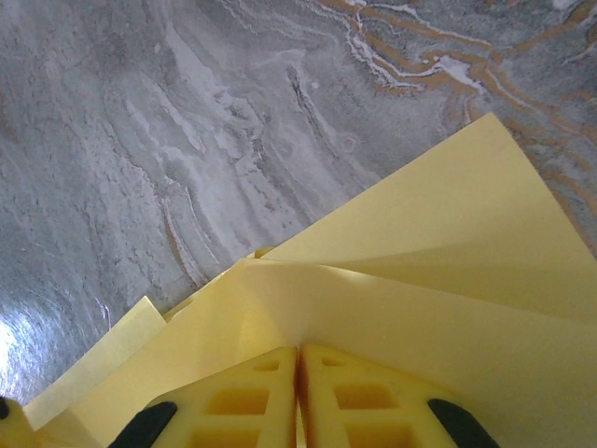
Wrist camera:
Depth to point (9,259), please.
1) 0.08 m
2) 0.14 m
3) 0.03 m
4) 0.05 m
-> 2)
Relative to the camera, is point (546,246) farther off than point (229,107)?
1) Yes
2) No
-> 2)
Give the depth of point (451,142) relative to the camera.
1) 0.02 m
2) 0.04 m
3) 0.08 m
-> 3)
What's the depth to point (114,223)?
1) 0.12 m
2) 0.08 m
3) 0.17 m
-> 1)
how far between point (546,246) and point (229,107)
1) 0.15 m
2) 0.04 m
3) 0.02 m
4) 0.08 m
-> 4)
